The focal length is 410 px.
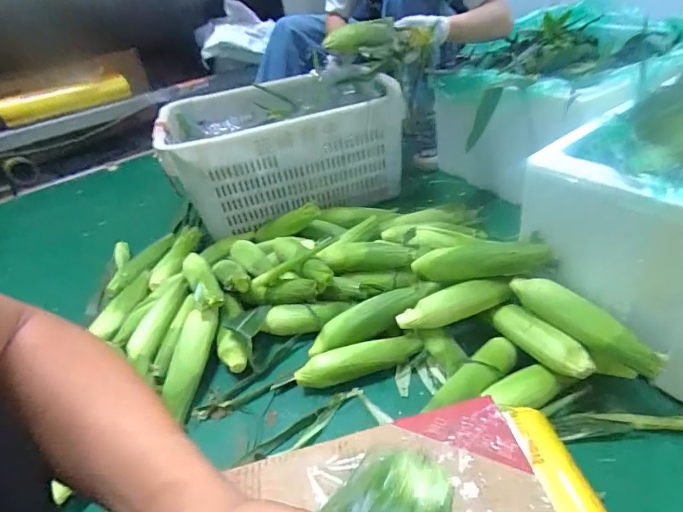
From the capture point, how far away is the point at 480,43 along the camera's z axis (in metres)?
1.019

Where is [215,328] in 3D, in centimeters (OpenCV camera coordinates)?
(-23.3, 13.6, 78.7)

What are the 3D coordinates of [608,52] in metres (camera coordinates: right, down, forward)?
(0.750, -0.571, 1.095)

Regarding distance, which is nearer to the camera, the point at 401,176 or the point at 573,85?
the point at 573,85

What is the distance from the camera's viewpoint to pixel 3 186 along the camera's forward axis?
1606 mm

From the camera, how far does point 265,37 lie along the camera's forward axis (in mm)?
1836

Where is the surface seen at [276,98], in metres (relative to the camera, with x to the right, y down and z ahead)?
(-0.178, -0.438, 1.150)

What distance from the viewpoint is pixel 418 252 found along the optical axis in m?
0.769

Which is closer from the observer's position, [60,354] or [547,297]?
[60,354]

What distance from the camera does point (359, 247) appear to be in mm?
816

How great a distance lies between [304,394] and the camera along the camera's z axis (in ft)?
2.257

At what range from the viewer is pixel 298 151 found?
3.267 feet

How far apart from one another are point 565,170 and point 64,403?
61.2 centimetres

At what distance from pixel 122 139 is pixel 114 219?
1.121 ft

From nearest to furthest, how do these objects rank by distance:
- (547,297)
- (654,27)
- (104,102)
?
(547,297)
(654,27)
(104,102)

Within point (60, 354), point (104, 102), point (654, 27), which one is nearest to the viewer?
point (60, 354)

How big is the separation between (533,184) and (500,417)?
357 mm

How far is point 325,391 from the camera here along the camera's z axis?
67.9cm

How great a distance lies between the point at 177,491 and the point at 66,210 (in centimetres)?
174.2

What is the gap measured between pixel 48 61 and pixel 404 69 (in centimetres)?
140.0

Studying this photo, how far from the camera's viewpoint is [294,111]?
1.066 m

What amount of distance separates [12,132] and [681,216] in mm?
2070

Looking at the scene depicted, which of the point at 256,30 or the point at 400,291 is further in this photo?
the point at 256,30
